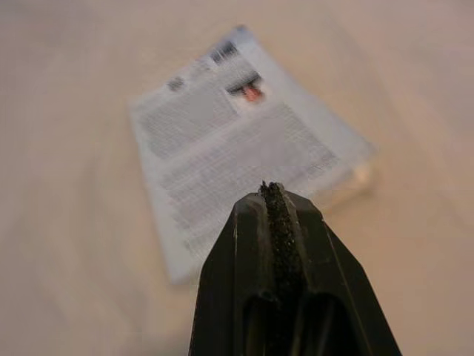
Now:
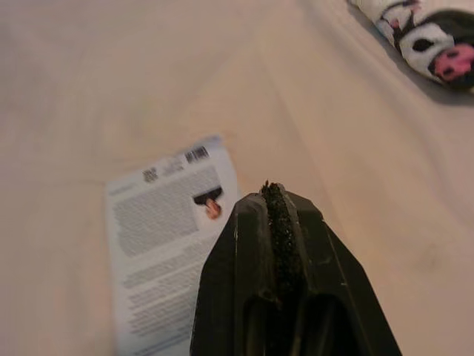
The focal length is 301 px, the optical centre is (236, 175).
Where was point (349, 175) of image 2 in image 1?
[431, 61]
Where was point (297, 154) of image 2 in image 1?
[357, 46]
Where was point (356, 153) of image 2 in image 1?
[441, 39]
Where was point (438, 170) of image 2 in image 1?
out of view
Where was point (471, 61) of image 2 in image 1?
out of view
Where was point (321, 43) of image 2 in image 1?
out of view
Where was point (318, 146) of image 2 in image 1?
[386, 36]
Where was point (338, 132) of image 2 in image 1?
[414, 21]
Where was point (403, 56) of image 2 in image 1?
out of view
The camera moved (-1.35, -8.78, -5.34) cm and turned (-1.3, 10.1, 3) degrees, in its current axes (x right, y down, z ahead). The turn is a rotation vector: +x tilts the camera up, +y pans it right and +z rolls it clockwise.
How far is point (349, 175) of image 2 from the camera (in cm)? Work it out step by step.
Same point in image 1: (431, 61)
Lens distortion: small
Without the rotation = (431, 61) rotated by (1.3, -10.1, -3) degrees = (358, 56)
Parallax in y = 56 − 175 = -119 px
Pixels from centre = 56 − 175 = -119 px
Depth = (focal length × move down − pixels from centre × move ahead) / parallax = (301 × (-8.78) − (-119) × (-5.34)) / (-119) = (-2642.78 − 635.46) / (-119) = -3278.24 / (-119) = 27.5 cm
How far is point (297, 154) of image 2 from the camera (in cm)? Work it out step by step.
Same point in image 1: (357, 46)
Lens distortion: small
Without the rotation = (357, 46) rotated by (1.3, -10.1, -3) degrees = (293, 40)
Parallax in y = 40 − 154 = -114 px
Pixels from centre = 40 − 175 = -135 px
Depth = (focal length × move down − pixels from centre × move ahead) / parallax = (301 × (-8.78) − (-135) × (-5.34)) / (-114) = (-2642.78 − 720.9) / (-114) = -3363.68 / (-114) = 29.5 cm
